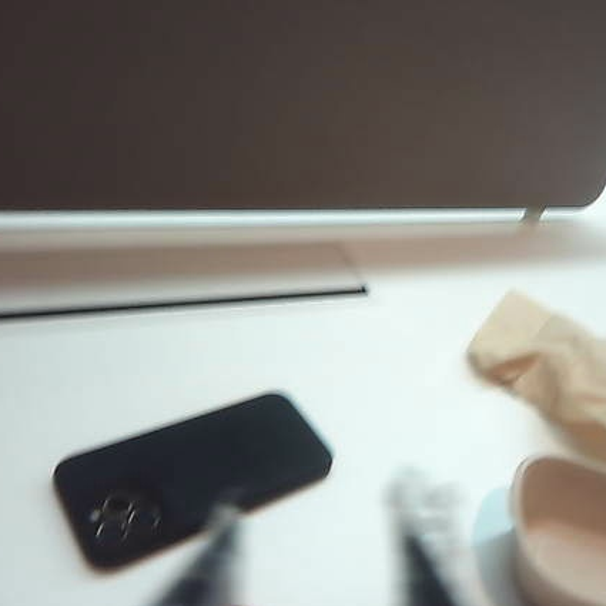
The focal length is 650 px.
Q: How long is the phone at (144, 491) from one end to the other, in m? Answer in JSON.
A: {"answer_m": 0.161}
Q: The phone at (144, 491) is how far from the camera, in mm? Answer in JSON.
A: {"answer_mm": 394}
